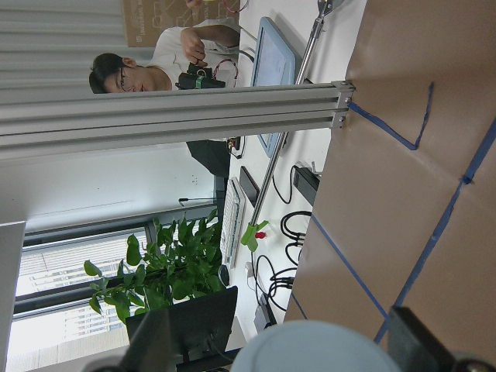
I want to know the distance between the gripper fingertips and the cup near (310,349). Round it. 2 in.
